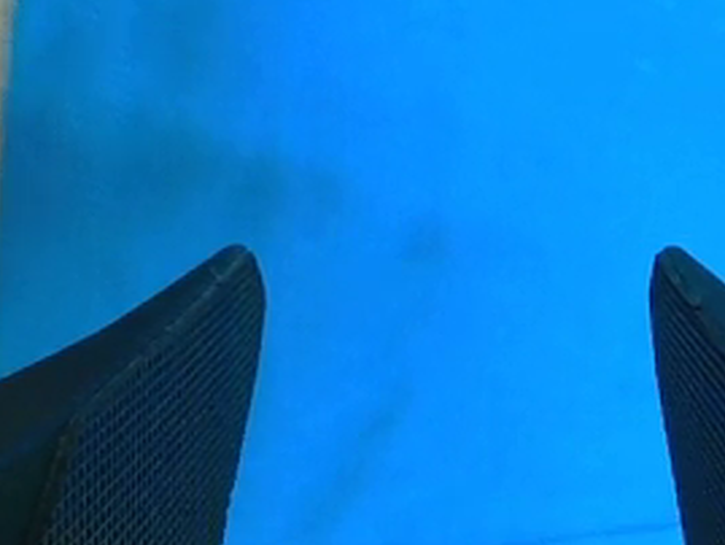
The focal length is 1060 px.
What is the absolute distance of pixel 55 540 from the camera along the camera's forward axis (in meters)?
0.086

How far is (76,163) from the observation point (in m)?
0.201

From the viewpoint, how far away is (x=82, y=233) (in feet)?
0.670

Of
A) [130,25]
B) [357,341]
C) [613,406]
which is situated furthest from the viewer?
[613,406]

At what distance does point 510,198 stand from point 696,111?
0.160ft

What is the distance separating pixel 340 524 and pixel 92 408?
0.146 meters

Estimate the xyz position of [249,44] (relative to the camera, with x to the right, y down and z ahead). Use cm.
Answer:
(-2.1, -4.4, 20.3)

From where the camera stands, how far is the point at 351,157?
0.214 metres

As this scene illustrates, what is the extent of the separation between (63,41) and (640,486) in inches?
6.40

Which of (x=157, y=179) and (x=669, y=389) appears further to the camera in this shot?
(x=157, y=179)

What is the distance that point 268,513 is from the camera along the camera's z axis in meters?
0.228

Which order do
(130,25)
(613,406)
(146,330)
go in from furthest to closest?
(613,406) > (130,25) > (146,330)

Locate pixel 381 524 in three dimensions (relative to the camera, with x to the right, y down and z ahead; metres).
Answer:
(0.005, 0.054, 0.236)

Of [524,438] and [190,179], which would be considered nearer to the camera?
[190,179]

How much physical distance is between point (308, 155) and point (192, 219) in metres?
0.025

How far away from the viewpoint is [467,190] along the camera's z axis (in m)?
0.222

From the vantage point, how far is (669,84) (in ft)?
0.747

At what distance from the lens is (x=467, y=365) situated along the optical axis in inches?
9.14

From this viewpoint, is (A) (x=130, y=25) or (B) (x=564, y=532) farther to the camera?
(B) (x=564, y=532)

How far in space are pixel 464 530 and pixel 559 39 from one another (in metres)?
0.111

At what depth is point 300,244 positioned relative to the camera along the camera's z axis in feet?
0.707

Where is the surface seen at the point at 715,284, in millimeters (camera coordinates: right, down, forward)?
(43, 2, 126)

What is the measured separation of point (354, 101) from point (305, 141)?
0.013 meters
